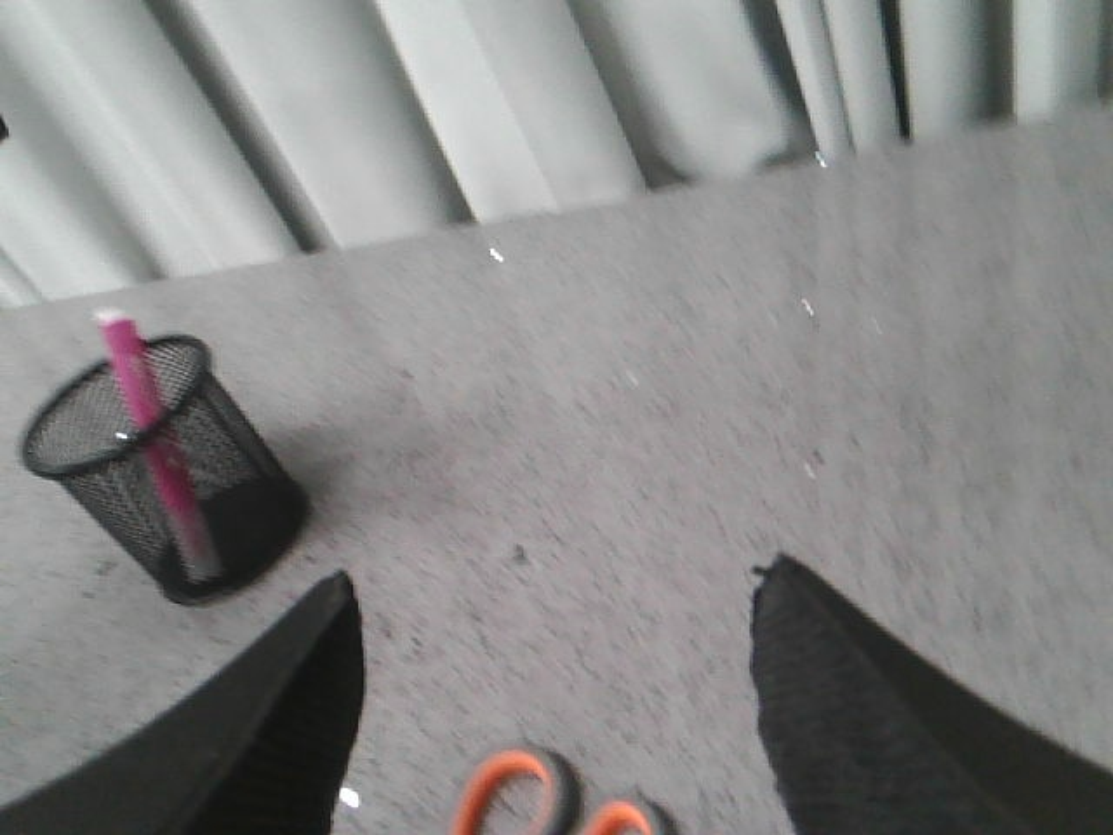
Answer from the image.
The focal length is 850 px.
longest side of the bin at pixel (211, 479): 13 cm
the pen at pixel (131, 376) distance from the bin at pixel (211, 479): 6 cm
